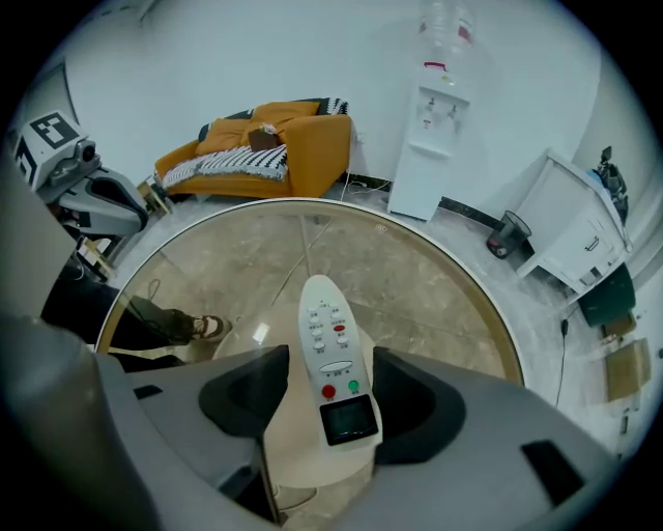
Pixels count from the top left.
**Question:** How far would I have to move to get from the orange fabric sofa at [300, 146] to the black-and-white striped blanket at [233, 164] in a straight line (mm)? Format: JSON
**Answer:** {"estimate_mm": 434}

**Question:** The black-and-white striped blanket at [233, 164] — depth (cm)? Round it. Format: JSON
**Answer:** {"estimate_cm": 67}

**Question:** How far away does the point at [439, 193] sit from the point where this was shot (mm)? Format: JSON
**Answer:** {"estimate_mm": 743}

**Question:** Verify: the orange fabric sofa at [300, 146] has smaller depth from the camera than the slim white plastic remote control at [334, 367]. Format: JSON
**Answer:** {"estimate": false}

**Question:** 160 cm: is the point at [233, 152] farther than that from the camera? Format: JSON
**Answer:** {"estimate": false}

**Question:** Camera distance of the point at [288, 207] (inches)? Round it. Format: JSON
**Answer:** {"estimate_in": 9}

